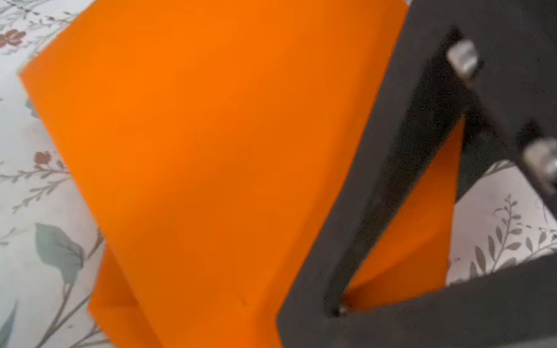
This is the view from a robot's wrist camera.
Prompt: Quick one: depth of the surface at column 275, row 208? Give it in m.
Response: 0.109 m.

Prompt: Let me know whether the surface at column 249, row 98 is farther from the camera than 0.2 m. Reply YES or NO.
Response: NO.

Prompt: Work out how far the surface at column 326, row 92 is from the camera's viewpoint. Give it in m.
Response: 0.113 m.

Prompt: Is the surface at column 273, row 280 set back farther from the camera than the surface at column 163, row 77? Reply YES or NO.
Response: NO.

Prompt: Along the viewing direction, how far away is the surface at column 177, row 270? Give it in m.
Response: 0.117 m.

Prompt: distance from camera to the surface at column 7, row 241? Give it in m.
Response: 0.167 m.

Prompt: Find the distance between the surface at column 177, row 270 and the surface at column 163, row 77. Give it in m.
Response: 0.053 m.

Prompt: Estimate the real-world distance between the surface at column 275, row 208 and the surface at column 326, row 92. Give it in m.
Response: 0.031 m.

